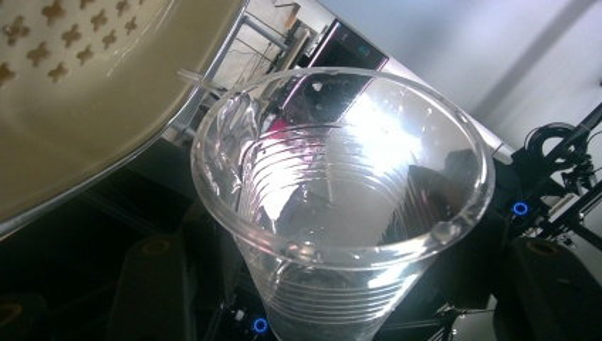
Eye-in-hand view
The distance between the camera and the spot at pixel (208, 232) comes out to 7.5 cm.
